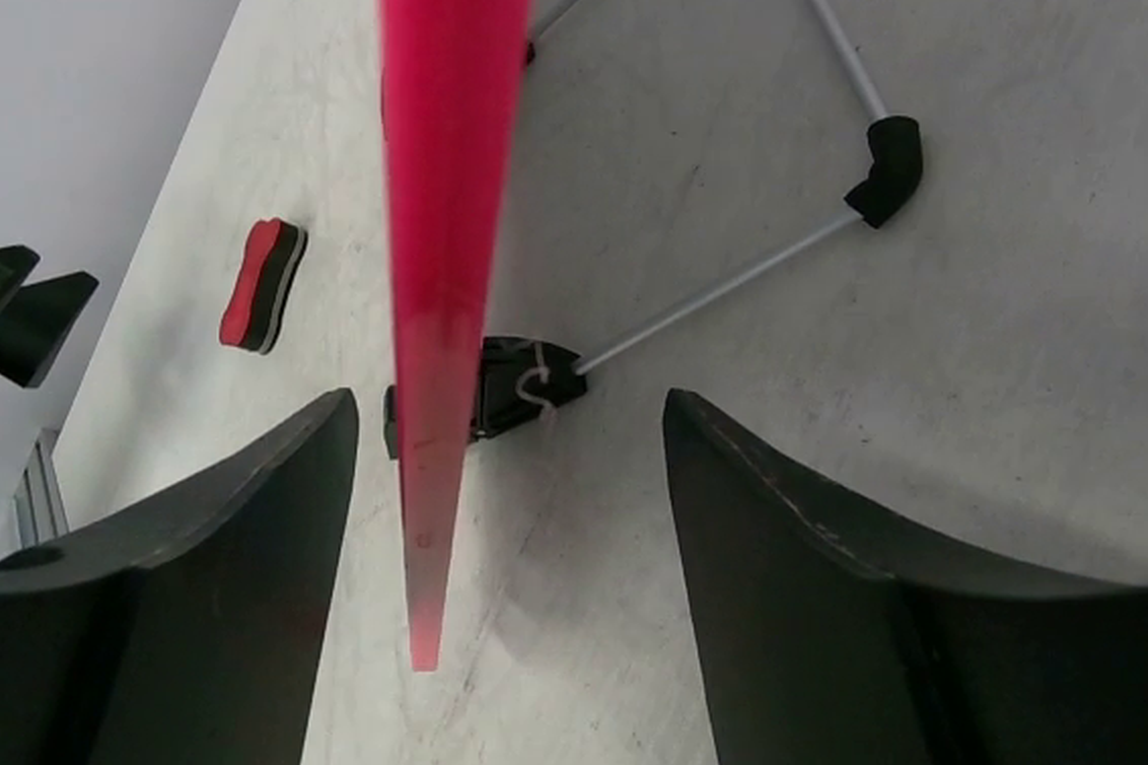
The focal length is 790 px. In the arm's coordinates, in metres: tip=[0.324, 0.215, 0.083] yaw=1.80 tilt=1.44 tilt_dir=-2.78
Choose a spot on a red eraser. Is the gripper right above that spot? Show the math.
Red eraser: pixel (274, 244)
Going straight down, the gripper lands at: (724, 490)
Offset right in the picture: about -0.233 m
Offset up in the picture: about 0.178 m
Picture right, in the arm's axes = (cos(yaw), sin(yaw)) = (cos(1.80), sin(1.80)) = (-0.227, 0.974)
Picture up, in the arm's axes = (-sin(yaw), cos(yaw)) = (-0.974, -0.227)
Move = offset right * picture right + offset up * picture up = -0.233 * (-0.227, 0.974) + 0.178 * (-0.974, -0.227) = (-0.120, -0.267) m
Goal = tip + move = (0.324, 0.215) + (-0.120, -0.267) = (0.204, -0.052) m
Length of the move = sqrt((-0.120)^2 + (-0.267)^2) = 0.293 m
Lined up (within 0.02 m)? 0.293 >= 0.02, so no
